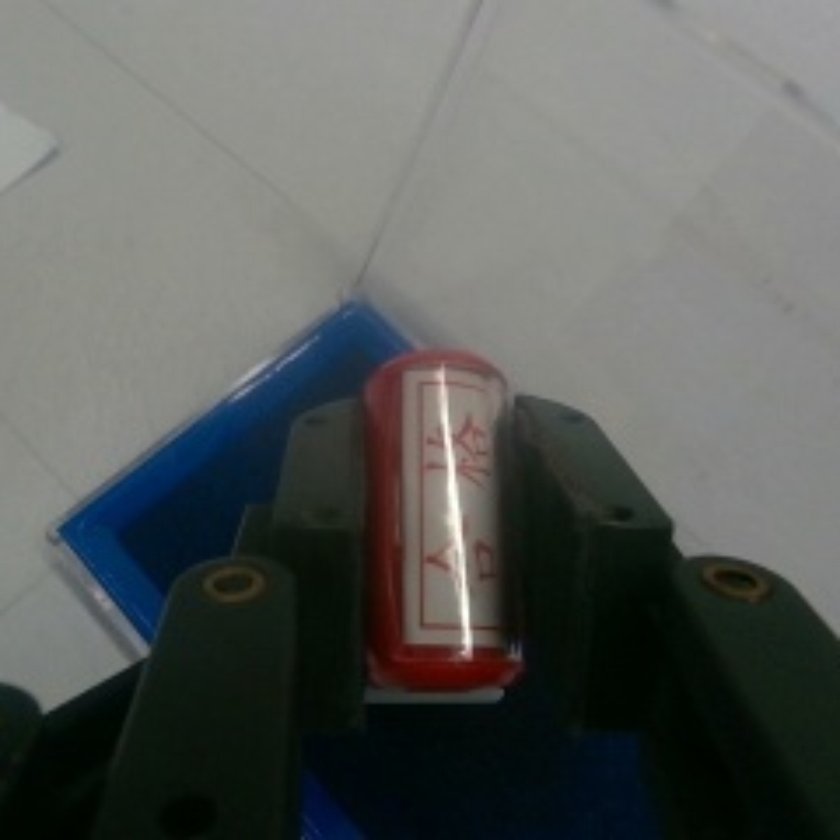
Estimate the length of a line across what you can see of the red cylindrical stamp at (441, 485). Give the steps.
Physical span ≈ 4.1 cm
Endpoints: (440, 351), (444, 687)
Span in pixels = √((444 − 440)² + (687 − 351)²) = 336 px
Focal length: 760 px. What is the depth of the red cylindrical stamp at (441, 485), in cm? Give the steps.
Distance = focal length × physical span ÷ span in pixels = 760 × 4.1 ÷ 336 = 9.3 cm
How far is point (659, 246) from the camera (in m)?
0.205
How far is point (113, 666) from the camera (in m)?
0.159
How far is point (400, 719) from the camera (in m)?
0.142
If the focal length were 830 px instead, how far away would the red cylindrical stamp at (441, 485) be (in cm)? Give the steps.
Distance = focal length × physical span ÷ span in pixels = 830 × 4.1 ÷ 336 = 10.1 cm
